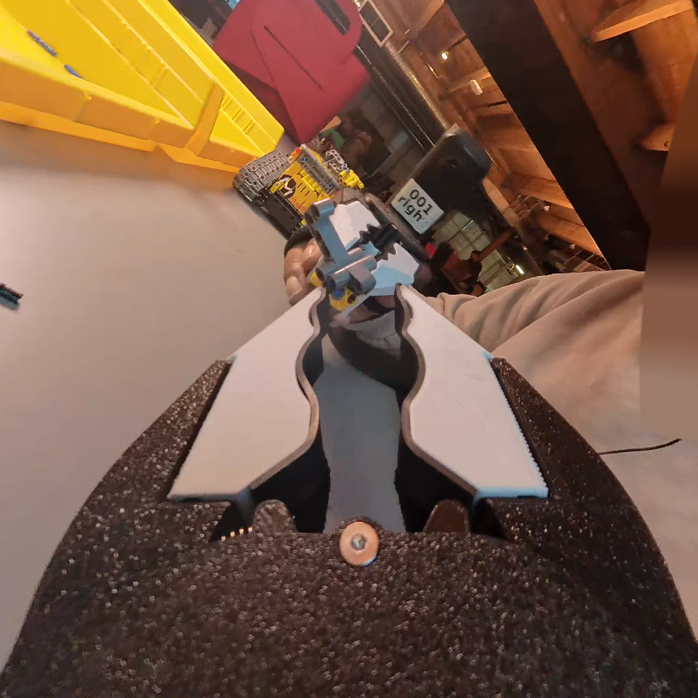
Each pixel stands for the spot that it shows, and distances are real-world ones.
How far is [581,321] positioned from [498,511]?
328mm

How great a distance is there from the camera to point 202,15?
254.9cm

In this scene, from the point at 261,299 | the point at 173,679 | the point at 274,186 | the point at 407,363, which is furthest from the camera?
the point at 274,186

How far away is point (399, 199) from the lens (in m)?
0.284

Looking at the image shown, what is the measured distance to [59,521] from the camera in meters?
0.131

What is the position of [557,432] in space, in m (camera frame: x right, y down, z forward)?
(0.046, 0.018, 0.074)

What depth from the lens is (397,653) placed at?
44mm

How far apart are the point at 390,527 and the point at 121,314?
0.746 ft

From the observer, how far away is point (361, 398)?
0.358 m

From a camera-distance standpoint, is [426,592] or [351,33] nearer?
[426,592]

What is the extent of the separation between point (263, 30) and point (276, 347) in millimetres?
1061

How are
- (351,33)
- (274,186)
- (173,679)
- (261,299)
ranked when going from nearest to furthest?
(173,679) < (261,299) < (274,186) < (351,33)

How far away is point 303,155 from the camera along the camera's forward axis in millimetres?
479

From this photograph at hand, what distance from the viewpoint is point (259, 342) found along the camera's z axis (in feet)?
0.340

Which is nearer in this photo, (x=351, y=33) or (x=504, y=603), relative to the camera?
(x=504, y=603)

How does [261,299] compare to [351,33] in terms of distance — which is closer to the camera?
[261,299]

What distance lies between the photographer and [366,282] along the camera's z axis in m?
0.146

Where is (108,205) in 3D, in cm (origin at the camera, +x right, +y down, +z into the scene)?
(-17.8, -10.8, 26.0)

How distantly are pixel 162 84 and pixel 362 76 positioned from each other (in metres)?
0.723

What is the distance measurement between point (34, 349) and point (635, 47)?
4834mm

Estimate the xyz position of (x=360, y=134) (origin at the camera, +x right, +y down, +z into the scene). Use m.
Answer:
(0.144, -2.557, 3.908)

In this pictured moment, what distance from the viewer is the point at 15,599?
11.3 cm

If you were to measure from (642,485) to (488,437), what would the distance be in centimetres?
21.1
